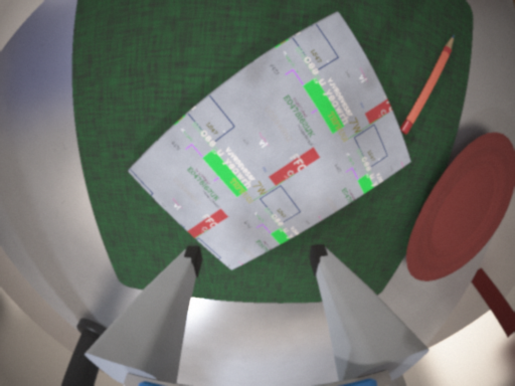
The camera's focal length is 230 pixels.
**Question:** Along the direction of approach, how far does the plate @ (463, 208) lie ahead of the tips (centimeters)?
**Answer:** 6.9

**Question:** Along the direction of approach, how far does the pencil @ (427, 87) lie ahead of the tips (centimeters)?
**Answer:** 5.9

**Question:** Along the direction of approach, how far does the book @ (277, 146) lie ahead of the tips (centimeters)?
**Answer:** 5.5

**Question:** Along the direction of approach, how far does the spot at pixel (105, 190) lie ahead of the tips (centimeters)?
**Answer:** 6.6

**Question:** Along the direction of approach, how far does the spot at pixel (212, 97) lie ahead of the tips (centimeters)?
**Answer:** 5.3

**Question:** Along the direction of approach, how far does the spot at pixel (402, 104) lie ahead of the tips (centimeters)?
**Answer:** 6.6

